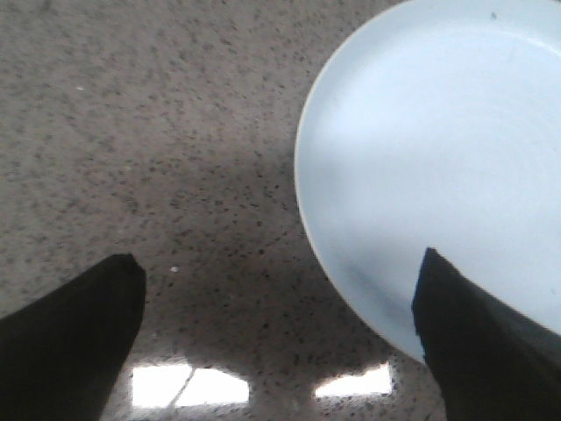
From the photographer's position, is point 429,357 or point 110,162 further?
point 110,162

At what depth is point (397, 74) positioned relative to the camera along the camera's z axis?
0.222 meters

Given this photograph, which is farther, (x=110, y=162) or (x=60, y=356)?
(x=110, y=162)

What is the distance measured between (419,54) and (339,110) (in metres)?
0.054

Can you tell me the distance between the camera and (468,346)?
3.31 inches

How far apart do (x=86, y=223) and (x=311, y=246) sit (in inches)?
4.19

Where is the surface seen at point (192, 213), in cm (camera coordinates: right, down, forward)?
(-4.2, 1.1, 20.5)

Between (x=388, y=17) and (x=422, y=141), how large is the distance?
6.2 centimetres

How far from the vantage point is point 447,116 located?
0.216m

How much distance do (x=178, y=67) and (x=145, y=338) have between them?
0.438 ft

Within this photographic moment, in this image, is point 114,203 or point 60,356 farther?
point 114,203

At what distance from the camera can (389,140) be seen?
213 mm

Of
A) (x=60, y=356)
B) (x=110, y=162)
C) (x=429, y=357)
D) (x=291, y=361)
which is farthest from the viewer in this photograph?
(x=110, y=162)

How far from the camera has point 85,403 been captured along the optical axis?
0.268 ft

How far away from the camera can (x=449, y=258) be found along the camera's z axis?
0.199 m

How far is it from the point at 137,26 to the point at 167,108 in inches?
1.98

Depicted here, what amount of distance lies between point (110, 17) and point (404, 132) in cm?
16.6

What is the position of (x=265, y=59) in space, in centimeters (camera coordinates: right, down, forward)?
(-0.8, -6.9, 22.4)

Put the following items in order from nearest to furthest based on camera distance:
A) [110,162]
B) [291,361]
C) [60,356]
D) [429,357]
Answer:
[60,356] < [429,357] < [291,361] < [110,162]

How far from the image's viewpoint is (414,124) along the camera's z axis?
0.215 metres

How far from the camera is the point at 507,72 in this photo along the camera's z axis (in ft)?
0.726

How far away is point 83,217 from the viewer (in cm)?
20.4

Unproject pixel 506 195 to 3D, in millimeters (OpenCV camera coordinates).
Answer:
(107, 2, 206)
